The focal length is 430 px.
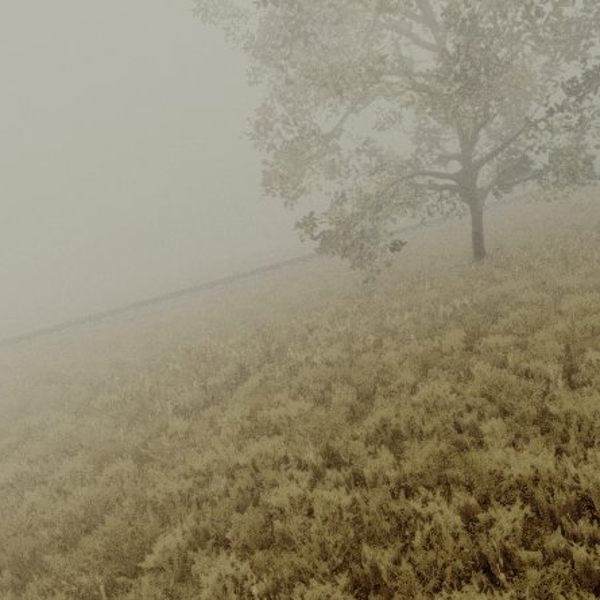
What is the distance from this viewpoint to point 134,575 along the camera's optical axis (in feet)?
18.3

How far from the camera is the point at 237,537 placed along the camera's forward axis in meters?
5.53

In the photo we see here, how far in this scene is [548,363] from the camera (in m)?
6.81

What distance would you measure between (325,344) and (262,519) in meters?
5.55

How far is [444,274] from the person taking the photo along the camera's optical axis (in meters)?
15.3

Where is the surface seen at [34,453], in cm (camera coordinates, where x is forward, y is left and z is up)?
(942, 538, -311)

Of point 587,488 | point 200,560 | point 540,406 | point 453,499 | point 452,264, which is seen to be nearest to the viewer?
point 587,488

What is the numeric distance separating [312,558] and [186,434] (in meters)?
4.88

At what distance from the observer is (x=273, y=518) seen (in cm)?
566

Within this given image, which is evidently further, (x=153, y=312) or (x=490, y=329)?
(x=153, y=312)

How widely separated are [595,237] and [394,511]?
14.4m

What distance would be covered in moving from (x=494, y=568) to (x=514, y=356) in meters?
4.25

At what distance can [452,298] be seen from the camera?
1185 centimetres

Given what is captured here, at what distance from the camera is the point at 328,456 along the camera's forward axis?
6.84 meters

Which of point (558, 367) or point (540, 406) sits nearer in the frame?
point (540, 406)

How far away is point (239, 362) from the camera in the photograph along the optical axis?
423 inches

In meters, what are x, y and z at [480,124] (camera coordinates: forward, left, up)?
(13.62, -6.01, 5.82)

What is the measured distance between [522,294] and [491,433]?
217 inches

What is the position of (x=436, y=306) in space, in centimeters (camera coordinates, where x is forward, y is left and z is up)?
(1070, -347, -16)

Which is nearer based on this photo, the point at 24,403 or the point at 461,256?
the point at 24,403

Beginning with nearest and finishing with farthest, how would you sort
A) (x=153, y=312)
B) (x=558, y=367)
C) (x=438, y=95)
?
(x=558, y=367), (x=438, y=95), (x=153, y=312)

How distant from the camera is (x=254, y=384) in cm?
933

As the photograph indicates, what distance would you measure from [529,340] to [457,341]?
1342 millimetres
